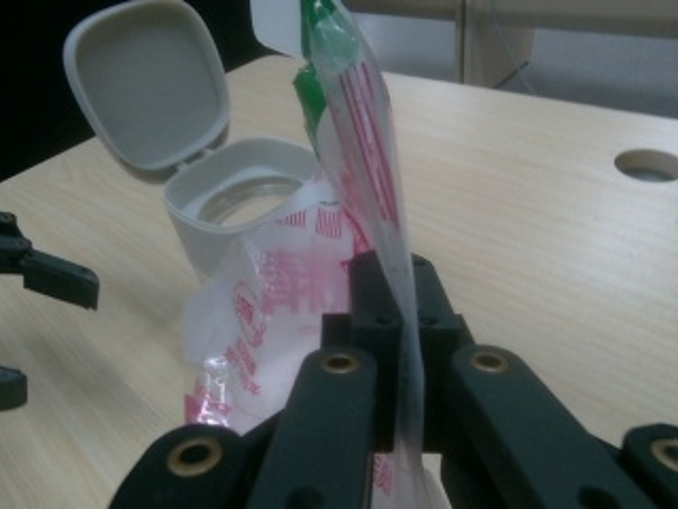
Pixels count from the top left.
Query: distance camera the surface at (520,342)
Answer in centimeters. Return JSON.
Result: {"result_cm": 25.6}
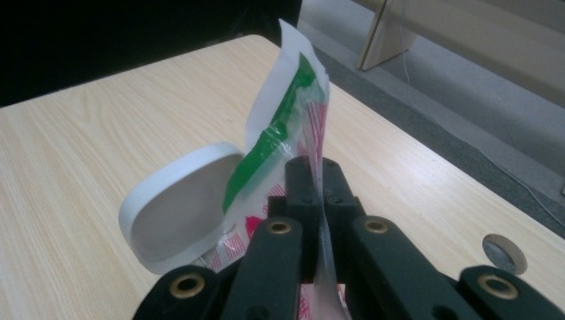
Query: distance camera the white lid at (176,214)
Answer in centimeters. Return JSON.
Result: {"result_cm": 14.6}
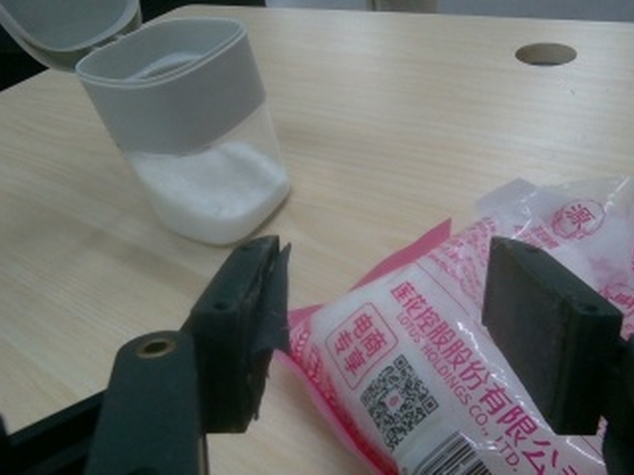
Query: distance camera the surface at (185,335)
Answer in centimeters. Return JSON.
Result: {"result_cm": 7.0}
